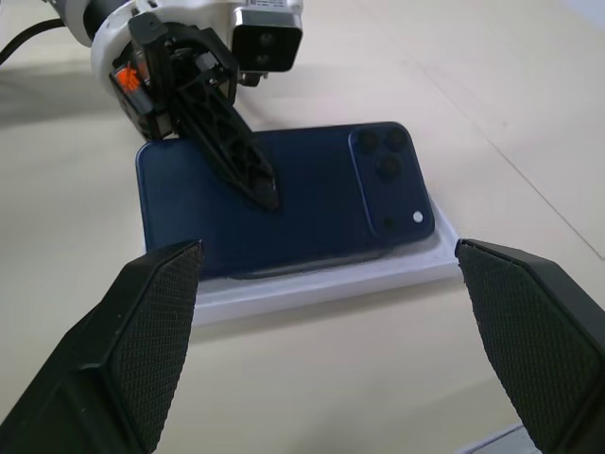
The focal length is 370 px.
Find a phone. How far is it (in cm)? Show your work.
Location: (354, 196)
Endpoints: (142, 214), (425, 190)
Size in the image = sqrt((425 - 142)^2 + (214 - 190)^2) = 284 px
Real size: about 16.2 cm
Depth = focal length * real size / size in the image = 370 * 16.2 / 284 = 21.1 cm
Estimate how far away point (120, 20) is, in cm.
18.1
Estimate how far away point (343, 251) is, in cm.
20.4
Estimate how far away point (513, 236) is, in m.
0.252
